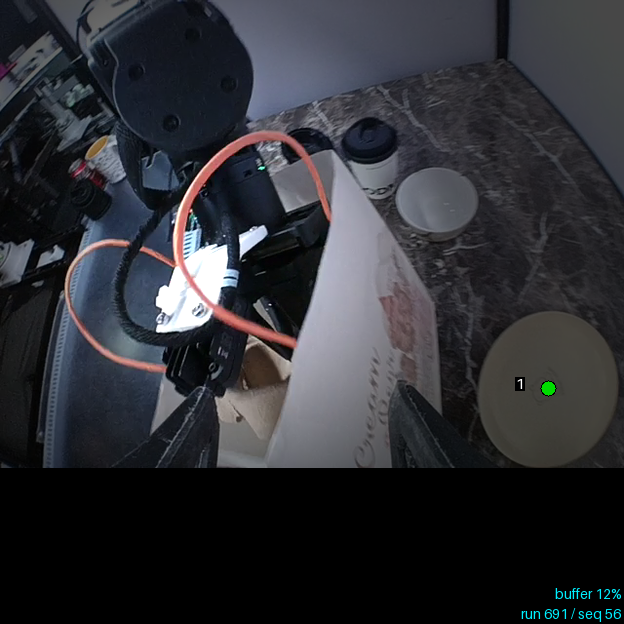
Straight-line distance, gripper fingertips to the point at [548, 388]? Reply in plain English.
The separation between the fingertips and the point at [548, 388] measures 406 millimetres.

